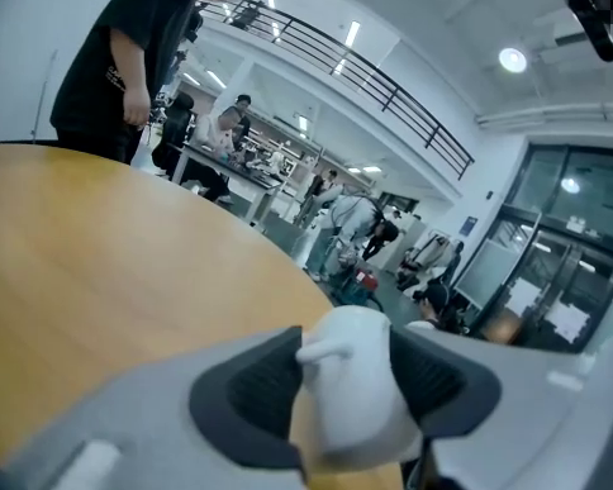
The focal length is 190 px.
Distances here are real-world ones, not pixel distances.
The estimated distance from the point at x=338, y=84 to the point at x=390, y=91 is 108 cm.
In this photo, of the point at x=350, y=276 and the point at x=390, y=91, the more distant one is the point at x=390, y=91.
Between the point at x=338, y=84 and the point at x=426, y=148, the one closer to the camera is the point at x=338, y=84.
